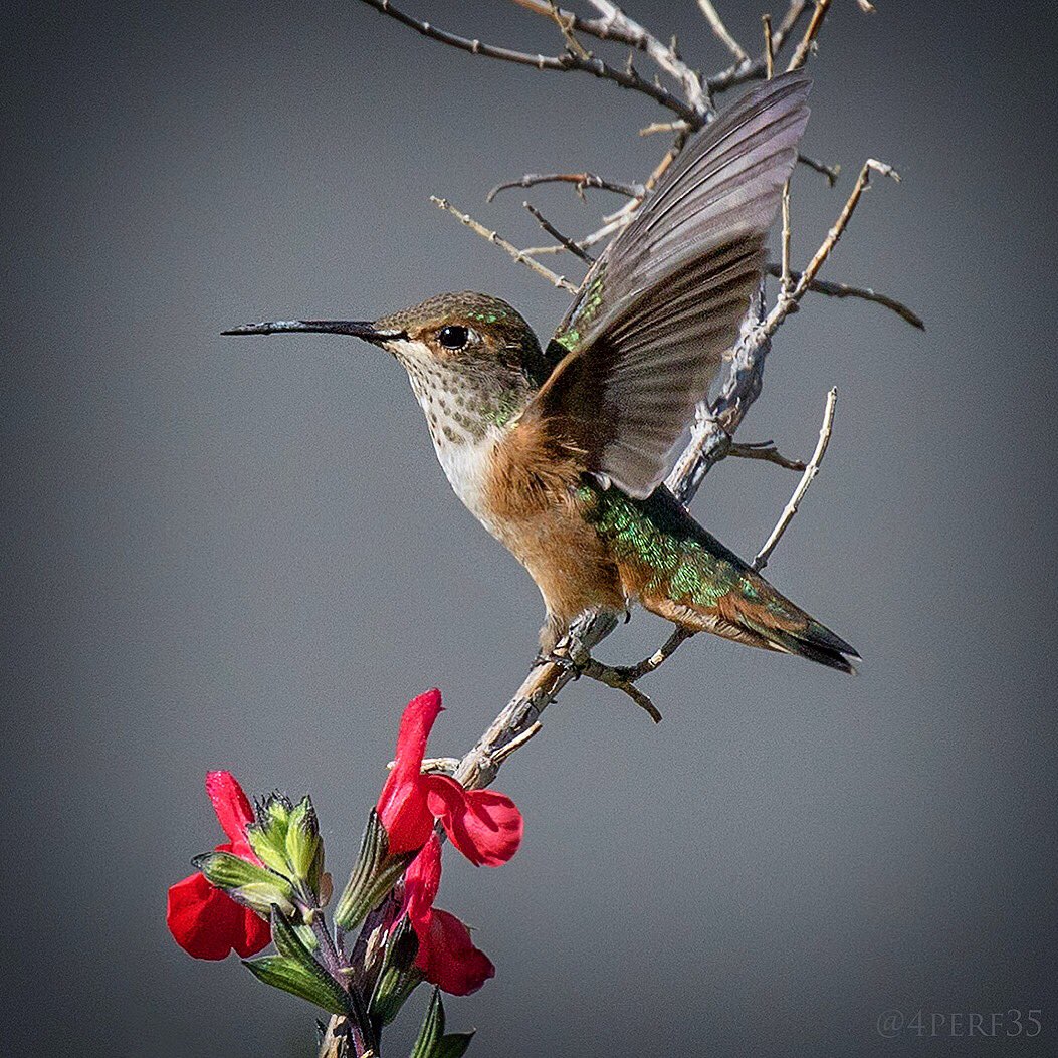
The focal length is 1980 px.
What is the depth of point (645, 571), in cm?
22.3
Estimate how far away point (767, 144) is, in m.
0.172
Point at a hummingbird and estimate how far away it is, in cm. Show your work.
Position in the image: (615, 396)
Endpoints: (546, 655), (763, 83)
Size in the image = √((763 − 546)² + (655 − 83)²) = 612 px
Actual size ≈ 6.2 cm
Depth = focal length × actual size ÷ size in the image = 1980 × 6.2 ÷ 612 = 20.1 cm
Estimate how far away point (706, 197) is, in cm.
17.8
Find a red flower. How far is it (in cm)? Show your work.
Position in the image: (212, 904)
Endpoints: (212, 958), (228, 772)
Size in the image = √((228 − 212)² + (958 − 772)²) = 187 px
Actual size ≈ 1.6 cm
Depth = focal length × actual size ÷ size in the image = 1980 × 1.6 ÷ 187 = 16.9 cm
